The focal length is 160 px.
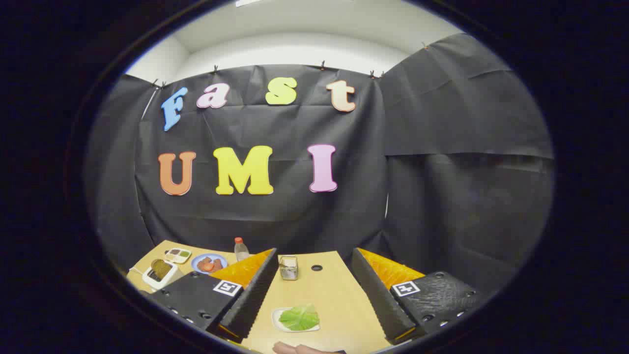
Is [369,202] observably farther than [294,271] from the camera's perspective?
Yes

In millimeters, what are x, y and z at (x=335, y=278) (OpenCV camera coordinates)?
(73, 507, 581)

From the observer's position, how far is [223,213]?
2.658 feet

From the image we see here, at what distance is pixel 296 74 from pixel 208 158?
871 millimetres

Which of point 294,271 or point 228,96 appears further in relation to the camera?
point 228,96

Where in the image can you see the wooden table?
[334,295]

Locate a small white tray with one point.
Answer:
(276, 320)

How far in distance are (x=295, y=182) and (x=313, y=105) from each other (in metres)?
0.568

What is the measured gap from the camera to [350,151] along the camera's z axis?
3.127 feet

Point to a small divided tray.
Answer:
(178,254)

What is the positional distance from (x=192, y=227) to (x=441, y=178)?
1.473m

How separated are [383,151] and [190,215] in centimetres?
136.8

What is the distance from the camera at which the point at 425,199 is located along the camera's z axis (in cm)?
69.7

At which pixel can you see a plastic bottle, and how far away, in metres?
[241,249], 0.537 metres

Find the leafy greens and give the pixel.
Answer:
(300, 317)

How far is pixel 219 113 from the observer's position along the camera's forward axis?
30.06 inches

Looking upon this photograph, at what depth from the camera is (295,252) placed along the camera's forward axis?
0.932 m

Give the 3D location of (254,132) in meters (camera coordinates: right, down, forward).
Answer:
(-0.382, -0.325, 0.836)

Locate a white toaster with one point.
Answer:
(159, 273)

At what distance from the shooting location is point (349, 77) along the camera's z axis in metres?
0.952

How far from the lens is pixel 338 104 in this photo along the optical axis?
3.081 ft

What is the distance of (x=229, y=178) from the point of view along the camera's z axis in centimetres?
82.0
